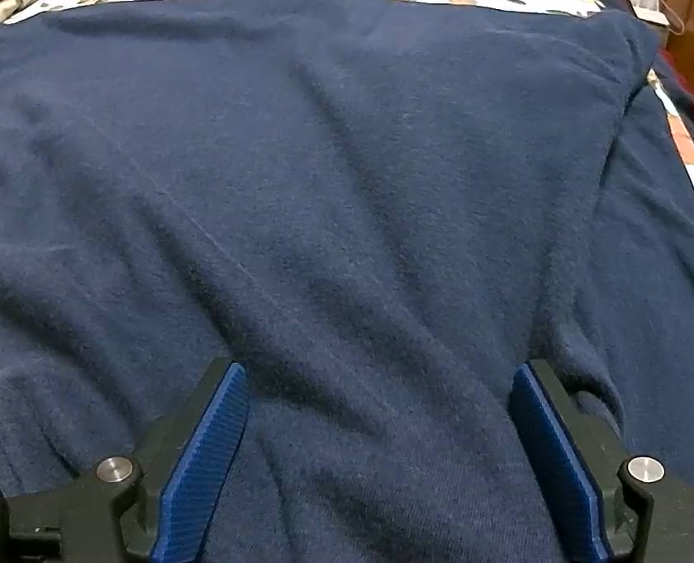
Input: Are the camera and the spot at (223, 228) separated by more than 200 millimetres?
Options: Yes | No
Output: No
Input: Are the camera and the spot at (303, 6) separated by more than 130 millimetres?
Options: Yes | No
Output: Yes
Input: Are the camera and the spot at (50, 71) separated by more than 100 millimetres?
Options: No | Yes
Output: Yes
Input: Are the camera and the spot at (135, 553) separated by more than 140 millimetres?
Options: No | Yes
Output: No
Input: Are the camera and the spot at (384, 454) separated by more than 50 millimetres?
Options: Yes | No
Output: Yes
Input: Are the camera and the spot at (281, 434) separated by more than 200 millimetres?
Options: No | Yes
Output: No
